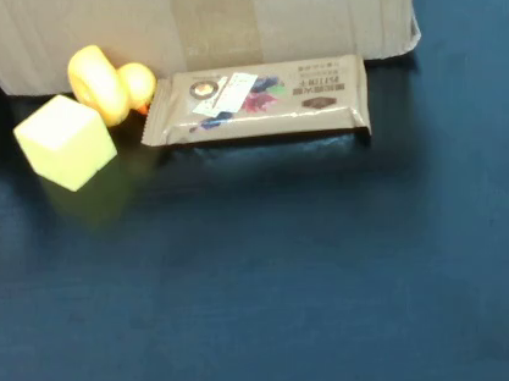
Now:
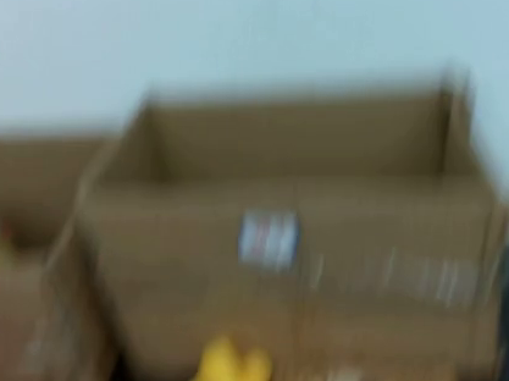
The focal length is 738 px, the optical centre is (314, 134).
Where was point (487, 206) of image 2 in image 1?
out of view
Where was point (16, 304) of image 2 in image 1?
out of view
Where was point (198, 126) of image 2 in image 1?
out of view
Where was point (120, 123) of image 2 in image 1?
out of view
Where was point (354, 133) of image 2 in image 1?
out of view
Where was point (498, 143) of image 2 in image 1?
out of view
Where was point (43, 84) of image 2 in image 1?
out of view
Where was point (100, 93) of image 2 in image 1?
out of view
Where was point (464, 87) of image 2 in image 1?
out of view
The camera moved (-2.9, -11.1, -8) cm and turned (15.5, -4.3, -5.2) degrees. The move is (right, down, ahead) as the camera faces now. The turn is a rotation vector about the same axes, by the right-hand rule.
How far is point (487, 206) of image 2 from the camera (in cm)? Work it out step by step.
Match in image 1: out of view, so can't triangulate
Depth ~ 46.9 cm
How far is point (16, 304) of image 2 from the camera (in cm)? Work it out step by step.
Match in image 1: out of view, so can't triangulate
Depth ~ 51.4 cm
